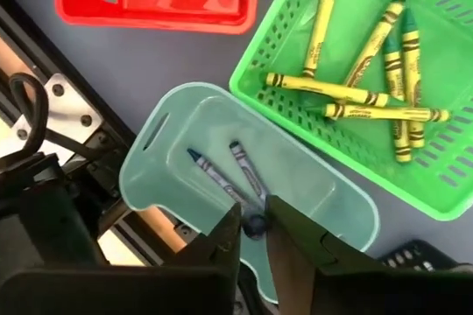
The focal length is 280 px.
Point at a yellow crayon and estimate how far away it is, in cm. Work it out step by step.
Pixel: (357, 95)
Opposite edges: (266, 77), (406, 105)
Size in the image = sqrt((406 - 266)**2 + (105 - 77)**2) = 143 px
True size ~ 9.7 cm
Depth = focal length * true size / size in the image = 280 * 9.7 / 143 = 19.0 cm
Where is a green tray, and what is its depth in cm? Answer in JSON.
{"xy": [441, 182], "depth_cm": 17.5}
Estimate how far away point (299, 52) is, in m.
0.197
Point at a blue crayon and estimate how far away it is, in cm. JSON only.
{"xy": [240, 156], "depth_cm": 22.6}
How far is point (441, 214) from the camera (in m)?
0.163
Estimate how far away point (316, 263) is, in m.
0.060
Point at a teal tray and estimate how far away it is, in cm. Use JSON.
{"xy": [200, 118], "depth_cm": 22.6}
